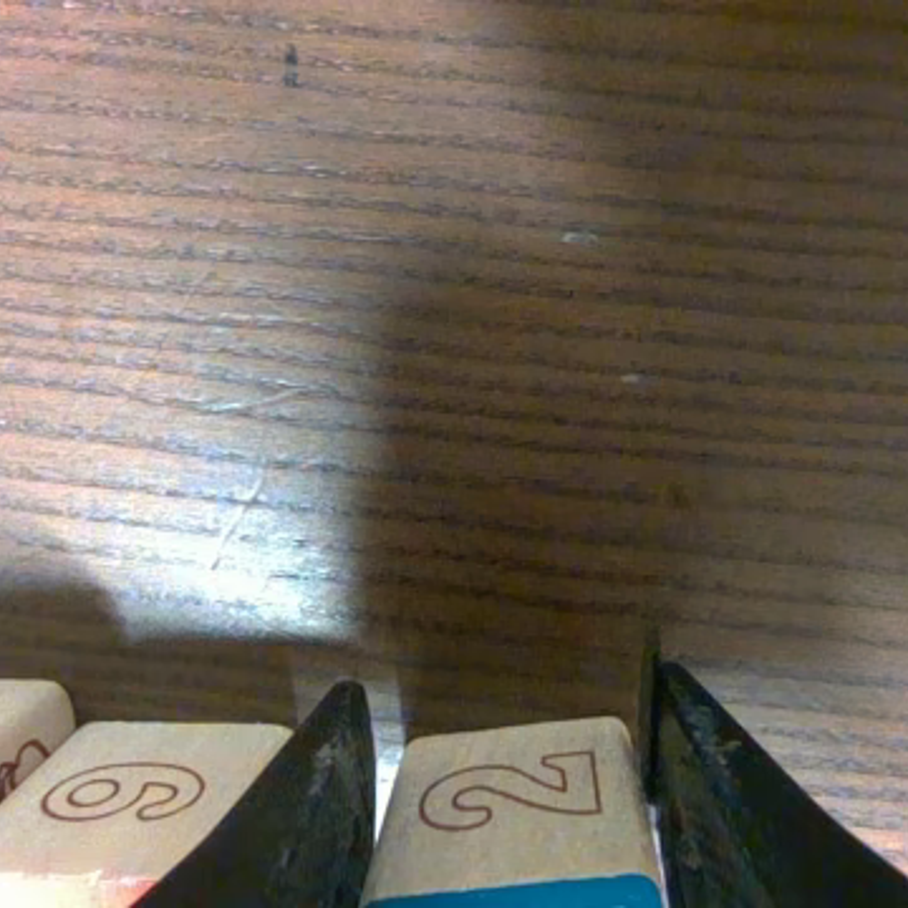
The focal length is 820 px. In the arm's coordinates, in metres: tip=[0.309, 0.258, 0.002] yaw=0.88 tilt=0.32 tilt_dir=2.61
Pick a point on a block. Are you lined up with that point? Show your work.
Block: pixel (518, 823)
Going straight down, the gripper lands at: (490, 751)
Offset right in the image: about 0.003 m
Offset up in the image: about -0.002 m
Image right, in the arm's axes = (cos(yaw), sin(yaw)) = (cos(0.88), sin(0.88)) = (0.637, 0.771)
Image up, in the arm's axes = (-sin(yaw), cos(yaw)) = (-0.771, 0.637)
Move = offset right * image right + offset up * image up = 0.003 * (0.637, 0.771) + (-0.002) * (-0.771, 0.637) = (0.003, 0.001) m
Target = tip + move = (0.309, 0.258) + (0.003, 0.001) = (0.312, 0.259) m
Distance to move = sqrt(0.003^2 + 0.001^2) = 0.003 m
Lined up (within 0.02 m)? 0.003 < 0.02, so yes
